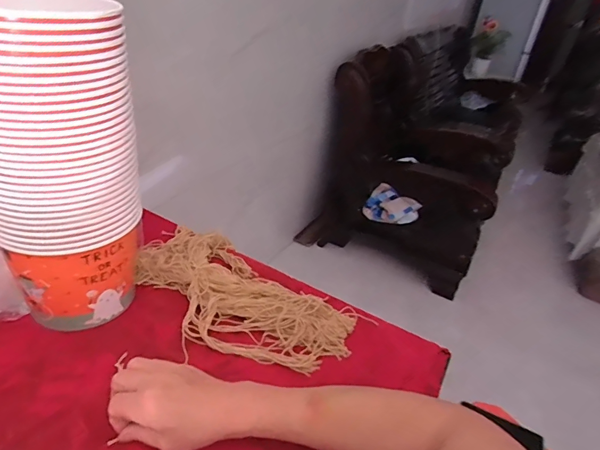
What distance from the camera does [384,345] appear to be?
57.2cm

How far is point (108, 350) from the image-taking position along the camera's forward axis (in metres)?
0.499

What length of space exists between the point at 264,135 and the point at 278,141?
75 millimetres

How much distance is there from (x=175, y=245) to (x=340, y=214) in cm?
148.2

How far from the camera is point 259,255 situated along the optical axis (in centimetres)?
216.7

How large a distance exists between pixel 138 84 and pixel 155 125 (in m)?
0.180

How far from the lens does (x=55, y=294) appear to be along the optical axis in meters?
0.484

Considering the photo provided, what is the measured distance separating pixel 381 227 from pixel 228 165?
0.783m

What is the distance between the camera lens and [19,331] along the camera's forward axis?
503mm

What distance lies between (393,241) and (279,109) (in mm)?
807

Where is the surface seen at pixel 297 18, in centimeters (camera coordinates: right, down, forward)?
(-1.2, -83.5, 171.5)

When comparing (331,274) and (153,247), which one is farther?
(331,274)

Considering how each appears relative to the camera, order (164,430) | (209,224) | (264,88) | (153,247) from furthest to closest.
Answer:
(209,224) → (264,88) → (153,247) → (164,430)

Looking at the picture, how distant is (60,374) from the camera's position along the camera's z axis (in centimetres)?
46.1

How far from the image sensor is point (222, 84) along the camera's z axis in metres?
1.867

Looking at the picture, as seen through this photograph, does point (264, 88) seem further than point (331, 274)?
No

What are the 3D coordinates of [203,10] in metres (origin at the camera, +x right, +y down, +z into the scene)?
(-0.371, -0.824, 1.626)

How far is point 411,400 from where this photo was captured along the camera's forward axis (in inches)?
15.66

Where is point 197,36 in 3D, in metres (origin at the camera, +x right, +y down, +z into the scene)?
(-0.420, -0.768, 1.729)

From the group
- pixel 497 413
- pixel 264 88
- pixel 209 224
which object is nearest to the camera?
pixel 497 413

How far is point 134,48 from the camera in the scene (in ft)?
5.543

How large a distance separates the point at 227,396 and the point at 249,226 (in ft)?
5.765

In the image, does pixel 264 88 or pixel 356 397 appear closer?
pixel 356 397
